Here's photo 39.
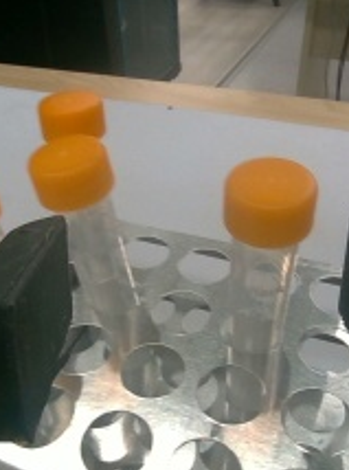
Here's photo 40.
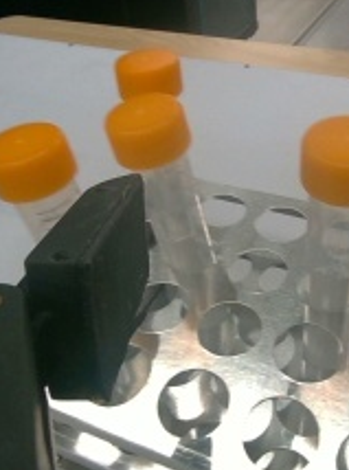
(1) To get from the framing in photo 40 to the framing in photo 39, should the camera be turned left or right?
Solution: right
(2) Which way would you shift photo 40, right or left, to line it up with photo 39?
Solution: left
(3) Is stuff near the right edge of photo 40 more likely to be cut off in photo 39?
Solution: no
